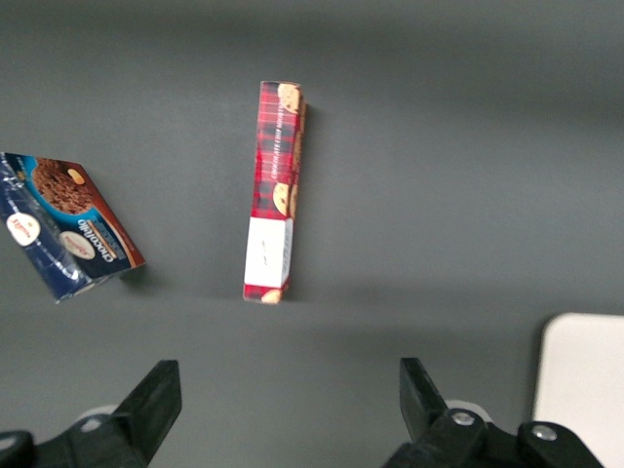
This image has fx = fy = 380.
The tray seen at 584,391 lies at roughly 19.7 inches from the camera.
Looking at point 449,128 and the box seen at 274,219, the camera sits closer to the box seen at 274,219.
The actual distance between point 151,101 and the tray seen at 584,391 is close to 26.5 inches.
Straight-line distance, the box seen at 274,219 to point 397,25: 11.3 inches.
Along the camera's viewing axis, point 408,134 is 18.4 inches out.
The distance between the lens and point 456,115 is 18.4 inches.
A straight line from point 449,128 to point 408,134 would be 2.1 inches long.
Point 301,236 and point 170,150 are 7.7 inches apart.
